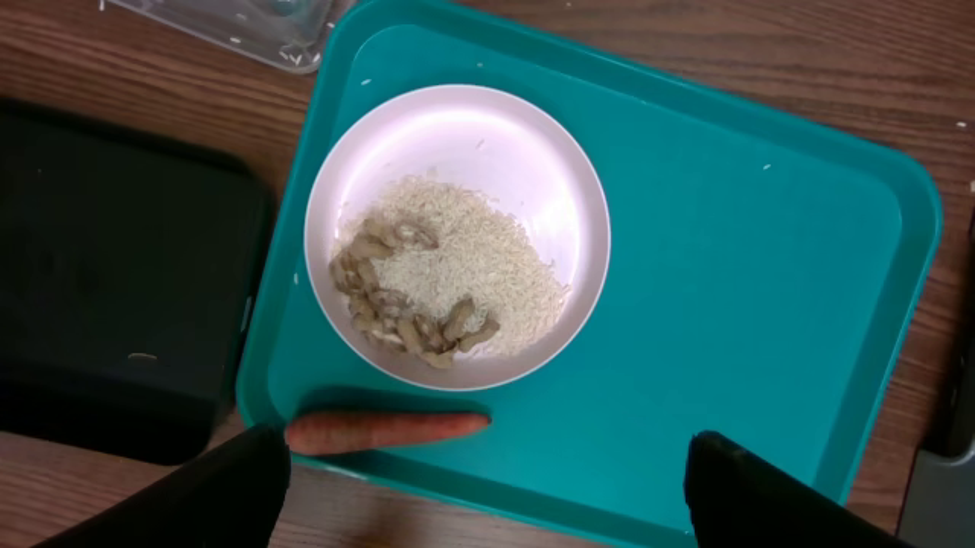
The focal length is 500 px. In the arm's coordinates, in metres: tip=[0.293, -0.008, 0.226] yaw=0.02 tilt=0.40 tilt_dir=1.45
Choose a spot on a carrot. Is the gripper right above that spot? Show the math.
Carrot: pixel (329, 433)
Going straight down, the gripper lands at: (467, 309)
Offset right in the picture ≈ -0.083 m
Offset up in the picture ≈ -0.075 m
Picture right, in the arm's axes = (cos(yaw), sin(yaw)) = (cos(0.02), sin(0.02)) = (1.000, 0.020)
Picture up, in the arm's axes = (-sin(yaw), cos(yaw)) = (-0.020, 1.000)
Move = offset right × picture right + offset up × picture up = -0.083 × (1.000, 0.020) + (-0.075) × (-0.020, 1.000) = (-0.082, -0.077) m
Target = tip + move = (0.293, -0.008) + (-0.082, -0.077) = (0.211, -0.085) m
Length of the move = √((-0.082)² + (-0.077)²) = 0.112 m
Lined up (within 0.02 m)? 0.112 ≥ 0.02, so no
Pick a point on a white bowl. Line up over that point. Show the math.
White bowl: pixel (459, 130)
Going straight down, the gripper lands at: (467, 309)
Offset right in the picture ≈ -0.006 m
Offset up in the picture ≈ 0.110 m
Picture right, in the arm's axes = (cos(yaw), sin(yaw)) = (cos(0.02), sin(0.02)) = (1.000, 0.020)
Picture up, in the arm's axes = (-sin(yaw), cos(yaw)) = (-0.020, 1.000)
Move = offset right × picture right + offset up × picture up = -0.006 × (1.000, 0.020) + 0.110 × (-0.020, 1.000) = (-0.008, 0.110) m
Target = tip + move = (0.293, -0.008) + (-0.008, 0.110) = (0.285, 0.102) m
Length of the move = √((-0.008)² + 0.110²) = 0.110 m
Already lined up (within 0.02 m)? 0.110 ≥ 0.02, so no
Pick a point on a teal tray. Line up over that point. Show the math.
Teal tray: pixel (777, 215)
Going straight down, the gripper lands at: (467, 309)
Offset right in the picture ≈ 0.207 m
Offset up in the picture ≈ 0.061 m
Picture right, in the arm's axes = (cos(yaw), sin(yaw)) = (cos(0.02), sin(0.02)) = (1.000, 0.020)
Picture up, in the arm's axes = (-sin(yaw), cos(yaw)) = (-0.020, 1.000)
Move = offset right × picture right + offset up × picture up = 0.207 × (1.000, 0.020) + 0.061 × (-0.020, 1.000) = (0.206, 0.065) m
Target = tip + move = (0.293, -0.008) + (0.206, 0.065) = (0.499, 0.057) m
Length of the move = √(0.206² + 0.065²) = 0.216 m
Already lined up (within 0.02 m)? 0.216 ≥ 0.02, so no
